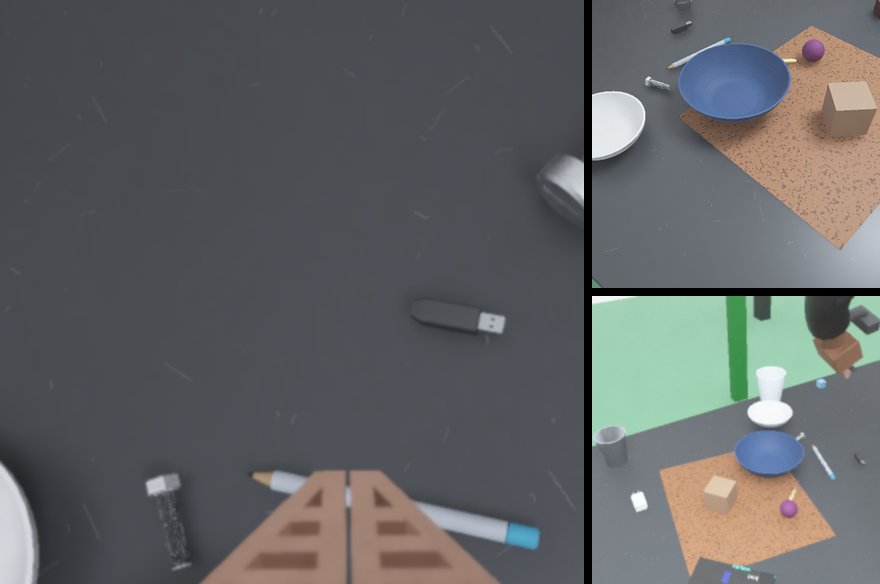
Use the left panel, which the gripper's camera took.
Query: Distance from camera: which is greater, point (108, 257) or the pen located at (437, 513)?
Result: Farther: point (108, 257)
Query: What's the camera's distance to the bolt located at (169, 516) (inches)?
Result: It's 15.0 inches away.
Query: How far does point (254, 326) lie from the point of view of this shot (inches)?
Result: Looks like 16.0 inches.
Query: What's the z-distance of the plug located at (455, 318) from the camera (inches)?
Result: Its depth is about 14.4 inches.
